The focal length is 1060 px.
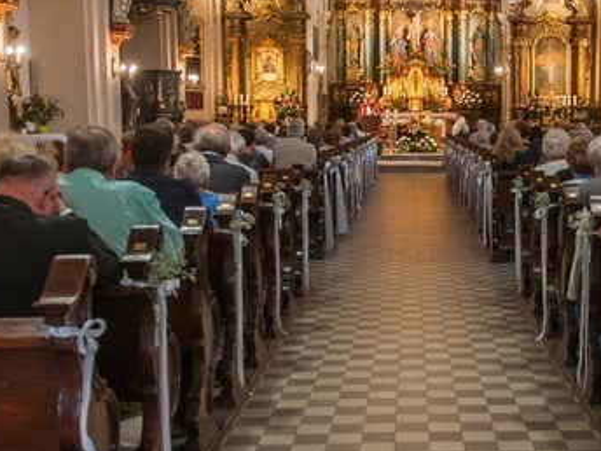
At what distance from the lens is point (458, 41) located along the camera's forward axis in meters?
30.1

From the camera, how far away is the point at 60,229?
12.0 ft

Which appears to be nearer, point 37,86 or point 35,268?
point 35,268

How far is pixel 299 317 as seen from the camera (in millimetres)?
8397

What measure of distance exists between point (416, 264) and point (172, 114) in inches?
308

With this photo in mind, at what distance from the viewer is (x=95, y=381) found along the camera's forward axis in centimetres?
353

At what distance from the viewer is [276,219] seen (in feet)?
24.9

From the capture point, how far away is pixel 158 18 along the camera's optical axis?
19.3 m

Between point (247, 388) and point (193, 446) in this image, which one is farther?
point (247, 388)

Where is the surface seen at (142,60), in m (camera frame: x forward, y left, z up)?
(19.47, 2.78, 2.94)

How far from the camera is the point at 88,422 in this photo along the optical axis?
3385mm

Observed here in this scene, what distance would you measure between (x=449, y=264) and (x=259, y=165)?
219cm

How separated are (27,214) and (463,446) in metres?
2.51

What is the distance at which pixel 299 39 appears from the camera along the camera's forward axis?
2695cm

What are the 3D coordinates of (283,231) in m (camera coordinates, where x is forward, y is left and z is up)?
(8.70, 0.13, -0.05)

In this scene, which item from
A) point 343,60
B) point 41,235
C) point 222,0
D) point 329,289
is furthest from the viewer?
point 343,60

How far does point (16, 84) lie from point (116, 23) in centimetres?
242

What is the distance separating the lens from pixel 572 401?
5.85m

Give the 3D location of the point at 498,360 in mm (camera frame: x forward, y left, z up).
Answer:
(6810, -1288, -883)

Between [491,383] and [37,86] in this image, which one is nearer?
[491,383]

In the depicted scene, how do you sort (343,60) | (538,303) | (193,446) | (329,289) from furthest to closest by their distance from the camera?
(343,60)
(329,289)
(538,303)
(193,446)

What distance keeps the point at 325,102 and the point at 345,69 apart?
1.27 m

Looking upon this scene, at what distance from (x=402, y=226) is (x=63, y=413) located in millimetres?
11118
